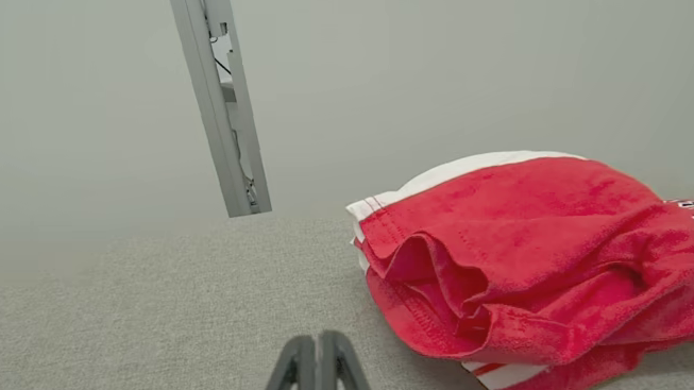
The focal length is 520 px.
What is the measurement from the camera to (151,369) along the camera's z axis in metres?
0.272

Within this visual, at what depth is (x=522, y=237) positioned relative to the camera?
0.241 m

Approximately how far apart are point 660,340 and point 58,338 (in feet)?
1.085

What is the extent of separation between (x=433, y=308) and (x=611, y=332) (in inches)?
2.87

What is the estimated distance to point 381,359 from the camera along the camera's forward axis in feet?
0.842

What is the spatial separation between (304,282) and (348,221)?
8.2cm

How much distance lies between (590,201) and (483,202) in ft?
0.174

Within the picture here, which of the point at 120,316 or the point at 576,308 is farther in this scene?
the point at 120,316

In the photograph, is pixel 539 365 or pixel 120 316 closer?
pixel 539 365

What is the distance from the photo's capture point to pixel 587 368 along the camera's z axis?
22.7cm

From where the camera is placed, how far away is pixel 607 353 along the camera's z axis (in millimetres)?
231

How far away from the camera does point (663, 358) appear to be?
245 mm

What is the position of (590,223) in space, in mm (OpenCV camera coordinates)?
(112, 14, 250)

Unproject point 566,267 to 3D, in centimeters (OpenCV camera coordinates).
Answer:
(9.6, 3.2, 23.4)

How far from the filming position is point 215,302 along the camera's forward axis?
1.071 ft

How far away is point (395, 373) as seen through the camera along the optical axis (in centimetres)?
24.7

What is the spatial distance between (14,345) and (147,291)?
8.9 cm

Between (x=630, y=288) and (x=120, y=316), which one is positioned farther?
(x=120, y=316)

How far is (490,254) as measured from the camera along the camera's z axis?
22.8 cm

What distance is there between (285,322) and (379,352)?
0.209 ft

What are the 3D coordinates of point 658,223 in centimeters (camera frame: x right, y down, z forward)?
(14.3, 1.4, 25.0)
